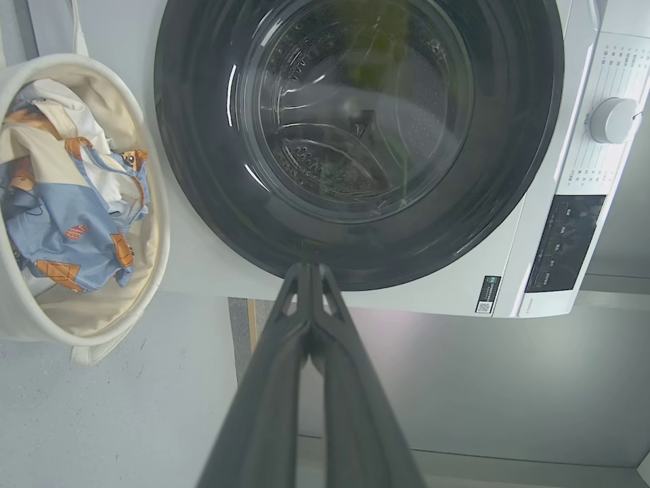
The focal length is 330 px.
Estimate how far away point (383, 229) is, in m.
0.470
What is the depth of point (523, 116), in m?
0.385
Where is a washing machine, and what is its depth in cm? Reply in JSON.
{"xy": [616, 60], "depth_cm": 37.1}
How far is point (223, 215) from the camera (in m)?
0.474
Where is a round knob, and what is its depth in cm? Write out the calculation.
Pixel: (611, 120)
Opposite edges: (611, 144), (614, 97)
Size in the image = √((614 - 611)² + (144 - 97)²) = 47 px
True size ≈ 5.8 cm
Distance from the camera = focal length × true size / size in the image = 330 × 5.8 / 47 = 40.7 cm
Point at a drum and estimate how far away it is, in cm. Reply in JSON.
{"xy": [361, 142], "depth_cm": 47.6}
